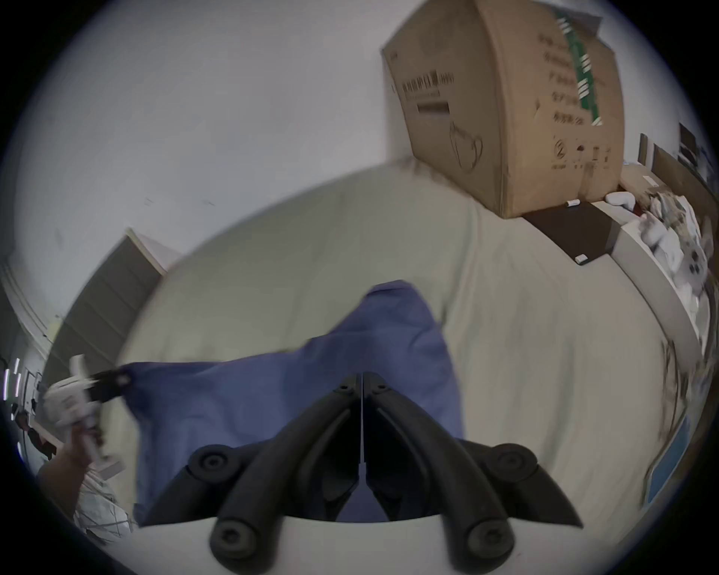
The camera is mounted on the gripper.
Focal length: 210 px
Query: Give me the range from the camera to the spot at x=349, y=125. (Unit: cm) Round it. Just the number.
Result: 67
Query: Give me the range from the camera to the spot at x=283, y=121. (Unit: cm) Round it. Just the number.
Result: 61
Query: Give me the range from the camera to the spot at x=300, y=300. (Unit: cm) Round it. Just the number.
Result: 34
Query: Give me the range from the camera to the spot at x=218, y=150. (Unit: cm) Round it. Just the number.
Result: 63
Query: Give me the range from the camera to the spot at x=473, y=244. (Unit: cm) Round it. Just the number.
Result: 31
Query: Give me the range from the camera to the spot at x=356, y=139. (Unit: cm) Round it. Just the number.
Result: 71
